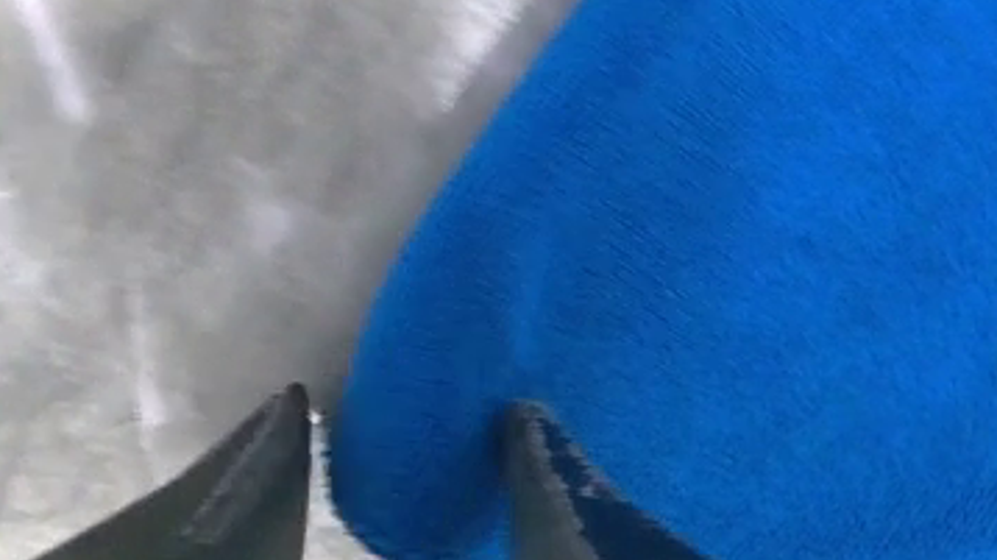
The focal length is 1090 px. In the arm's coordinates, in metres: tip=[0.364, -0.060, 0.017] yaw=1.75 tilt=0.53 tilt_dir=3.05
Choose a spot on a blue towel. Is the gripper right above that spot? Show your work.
Blue towel: pixel (903, 224)
Where the gripper would land: (406, 423)
Offset right in the image ≈ 0.070 m
Offset up in the image ≈ 0.025 m
Image right, in the arm's axes = (cos(yaw), sin(yaw)) = (cos(1.75), sin(1.75)) = (-0.178, 0.984)
Image up, in the arm's axes = (-sin(yaw), cos(yaw)) = (-0.984, -0.178)
Move = offset right × image right + offset up × image up = 0.070 × (-0.178, 0.984) + 0.025 × (-0.984, -0.178) = (-0.037, 0.064) m
Goal = tip + move = (0.364, -0.060) + (-0.037, 0.064) = (0.327, 0.004) m
Length of the move = √((-0.037)² + 0.064²) = 0.074 m
Lined up (within 0.02 m)? 0.074 ≥ 0.02, so no
